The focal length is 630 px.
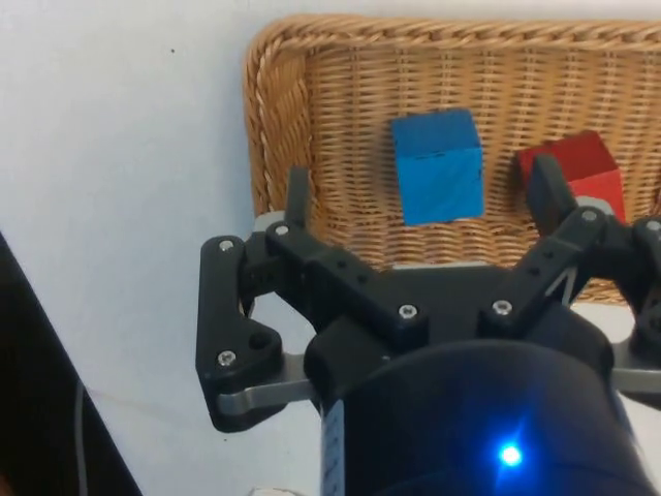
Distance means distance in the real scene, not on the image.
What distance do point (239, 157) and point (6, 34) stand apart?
163mm

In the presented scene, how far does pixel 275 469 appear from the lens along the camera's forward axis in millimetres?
683

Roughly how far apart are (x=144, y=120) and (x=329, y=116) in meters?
0.13

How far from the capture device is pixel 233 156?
1.464 ft

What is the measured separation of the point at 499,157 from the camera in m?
0.42

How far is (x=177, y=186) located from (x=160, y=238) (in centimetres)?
5.2

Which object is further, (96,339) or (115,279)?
(96,339)

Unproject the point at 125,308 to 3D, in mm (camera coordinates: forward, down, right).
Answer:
(544, 42, -179)

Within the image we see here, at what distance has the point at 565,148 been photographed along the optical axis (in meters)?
0.40

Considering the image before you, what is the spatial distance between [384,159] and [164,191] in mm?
167

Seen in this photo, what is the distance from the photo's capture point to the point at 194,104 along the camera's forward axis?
0.42m

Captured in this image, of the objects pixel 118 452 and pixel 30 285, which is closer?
pixel 30 285

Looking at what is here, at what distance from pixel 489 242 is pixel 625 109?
12.1 cm

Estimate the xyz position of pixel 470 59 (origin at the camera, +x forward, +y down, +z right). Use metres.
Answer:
(0.381, -0.121, 0.083)

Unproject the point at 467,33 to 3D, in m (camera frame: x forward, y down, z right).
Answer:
(0.321, -0.115, 0.068)

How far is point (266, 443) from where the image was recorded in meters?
0.65

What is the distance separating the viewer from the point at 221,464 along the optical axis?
681 millimetres

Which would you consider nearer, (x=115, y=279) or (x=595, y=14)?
(x=595, y=14)

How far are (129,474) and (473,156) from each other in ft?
1.81

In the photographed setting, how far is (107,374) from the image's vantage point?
1.963 ft

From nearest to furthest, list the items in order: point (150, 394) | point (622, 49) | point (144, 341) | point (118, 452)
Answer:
point (622, 49) < point (144, 341) < point (150, 394) < point (118, 452)

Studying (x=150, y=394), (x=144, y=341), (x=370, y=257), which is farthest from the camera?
(x=150, y=394)

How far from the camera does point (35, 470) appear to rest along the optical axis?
0.82 meters
